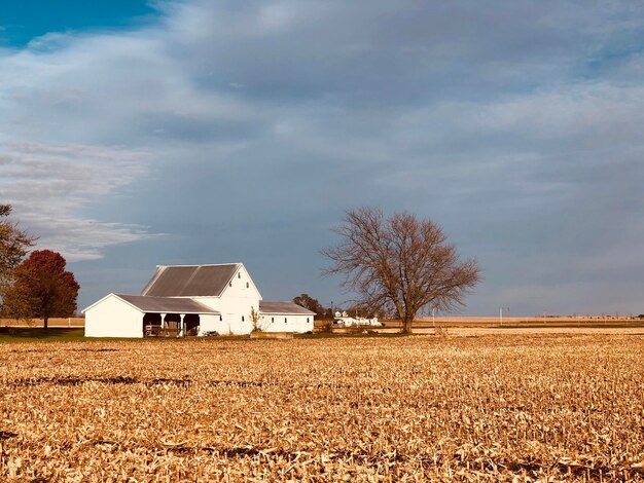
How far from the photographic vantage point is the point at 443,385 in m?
18.8

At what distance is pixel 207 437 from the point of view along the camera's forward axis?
448 inches

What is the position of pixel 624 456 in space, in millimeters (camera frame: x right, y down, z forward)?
(3928, 2794, 9812)

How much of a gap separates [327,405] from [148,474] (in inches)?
263

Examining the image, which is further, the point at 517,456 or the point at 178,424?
the point at 178,424

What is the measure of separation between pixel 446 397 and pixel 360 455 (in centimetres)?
698

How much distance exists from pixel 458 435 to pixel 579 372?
12.9 meters

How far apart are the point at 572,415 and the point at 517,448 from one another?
3.64 m

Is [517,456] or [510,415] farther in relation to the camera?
[510,415]

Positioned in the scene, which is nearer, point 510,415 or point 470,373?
point 510,415

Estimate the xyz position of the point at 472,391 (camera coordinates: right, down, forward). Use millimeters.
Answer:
(3516, 3492, 17656)

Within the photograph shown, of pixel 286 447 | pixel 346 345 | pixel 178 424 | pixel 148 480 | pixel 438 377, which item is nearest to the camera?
pixel 148 480

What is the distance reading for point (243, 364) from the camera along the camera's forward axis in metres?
27.9

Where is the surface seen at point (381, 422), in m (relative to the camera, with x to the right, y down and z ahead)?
(0.99, 3.04, 12.66)

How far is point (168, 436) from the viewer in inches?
442

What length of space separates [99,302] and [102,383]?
2042 inches

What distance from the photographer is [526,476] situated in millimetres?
8523

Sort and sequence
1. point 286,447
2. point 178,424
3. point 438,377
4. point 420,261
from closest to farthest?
point 286,447
point 178,424
point 438,377
point 420,261

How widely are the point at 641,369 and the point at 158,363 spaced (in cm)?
1712

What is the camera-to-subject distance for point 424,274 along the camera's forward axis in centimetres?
7750

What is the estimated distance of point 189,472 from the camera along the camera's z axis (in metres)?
8.96

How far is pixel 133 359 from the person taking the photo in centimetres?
3152

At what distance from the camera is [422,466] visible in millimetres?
9320
